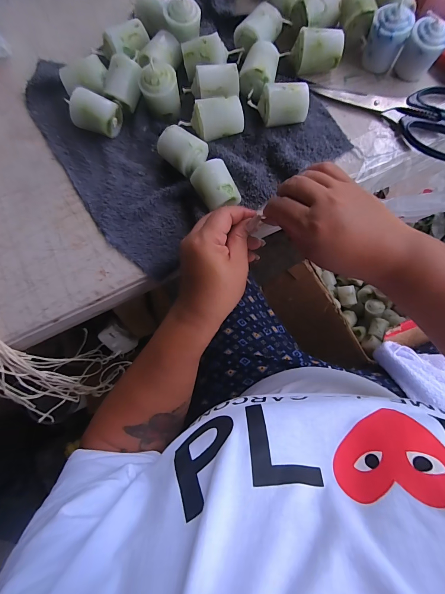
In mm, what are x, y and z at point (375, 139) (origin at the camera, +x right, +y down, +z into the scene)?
(165, -169, 310)

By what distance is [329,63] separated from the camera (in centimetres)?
30.7

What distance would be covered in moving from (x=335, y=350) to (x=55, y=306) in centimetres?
54.1

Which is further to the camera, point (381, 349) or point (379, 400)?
point (381, 349)

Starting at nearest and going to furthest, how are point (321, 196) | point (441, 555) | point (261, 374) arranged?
1. point (441, 555)
2. point (321, 196)
3. point (261, 374)

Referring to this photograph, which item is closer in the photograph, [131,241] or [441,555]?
[441,555]

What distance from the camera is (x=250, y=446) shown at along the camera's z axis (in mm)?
202

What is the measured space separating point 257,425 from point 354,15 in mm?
406

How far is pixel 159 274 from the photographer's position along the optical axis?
0.31 meters

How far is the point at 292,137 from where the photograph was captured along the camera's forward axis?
0.31 metres

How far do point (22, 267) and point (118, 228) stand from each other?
11.1cm

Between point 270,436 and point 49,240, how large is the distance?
0.29 m

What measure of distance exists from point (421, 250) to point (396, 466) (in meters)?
0.15

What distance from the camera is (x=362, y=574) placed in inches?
5.54

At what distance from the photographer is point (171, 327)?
0.27 m

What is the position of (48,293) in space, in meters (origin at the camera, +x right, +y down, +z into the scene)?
(-0.183, -0.004, 0.304)

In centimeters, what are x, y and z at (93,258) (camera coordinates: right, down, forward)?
(-13.8, -4.1, 30.8)

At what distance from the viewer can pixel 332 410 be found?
0.746 feet

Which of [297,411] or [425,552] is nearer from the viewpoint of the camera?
[425,552]

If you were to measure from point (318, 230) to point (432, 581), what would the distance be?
205 mm

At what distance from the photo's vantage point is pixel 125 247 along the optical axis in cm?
30.6

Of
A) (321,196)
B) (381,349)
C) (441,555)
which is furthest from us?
(381,349)

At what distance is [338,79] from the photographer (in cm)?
32.1
